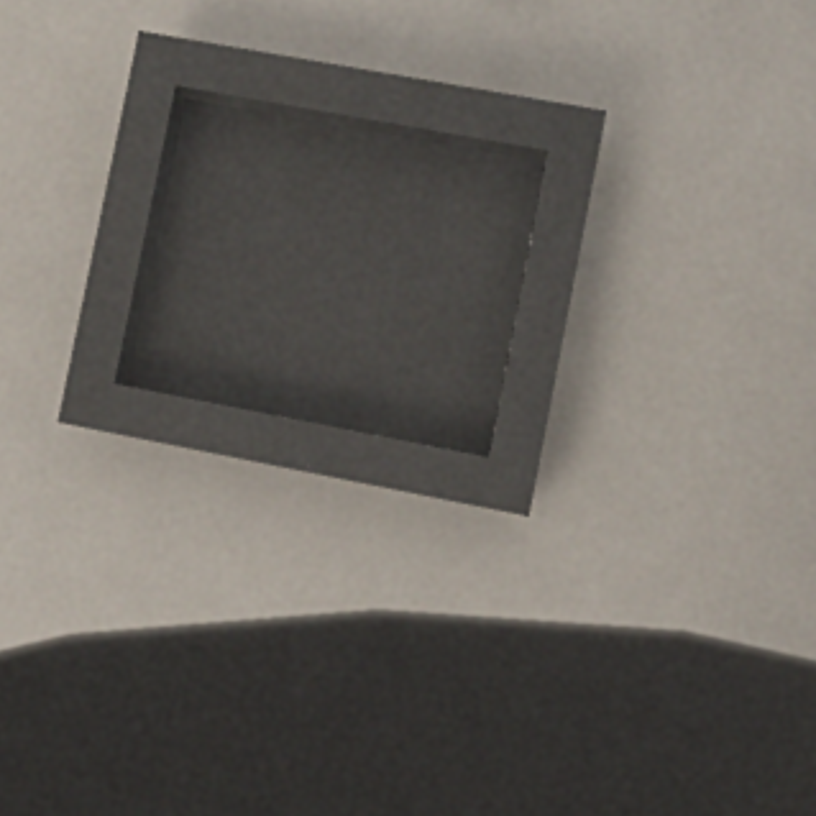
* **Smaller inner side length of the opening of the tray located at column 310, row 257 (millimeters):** 54 millimeters
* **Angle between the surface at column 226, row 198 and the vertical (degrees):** 90 degrees
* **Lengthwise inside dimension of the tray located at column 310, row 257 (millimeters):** 66 millimeters
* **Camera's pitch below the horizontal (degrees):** 86 degrees
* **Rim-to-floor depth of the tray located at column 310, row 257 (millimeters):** 8 millimeters
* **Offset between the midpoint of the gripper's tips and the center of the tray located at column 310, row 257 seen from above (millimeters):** 48 millimeters
